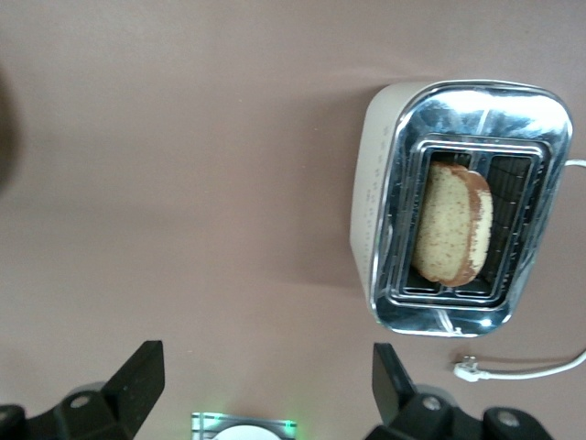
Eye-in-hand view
How far to the side of the end effector does the bread lie?
Answer: My estimate is 14.4 centimeters right.
What forward distance along the gripper's pointing direction separates the fingertips from the toaster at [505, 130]?
Answer: Approximately 13.8 centimeters.
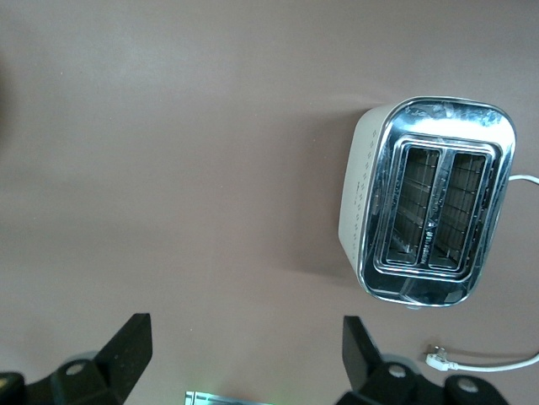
How far to the side of the end effector does the toaster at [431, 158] lie?
Answer: My estimate is 19.6 centimeters right.
What forward distance along the gripper's pointing direction separates the fingertips from the toaster?
Answer: Approximately 21.8 centimeters.
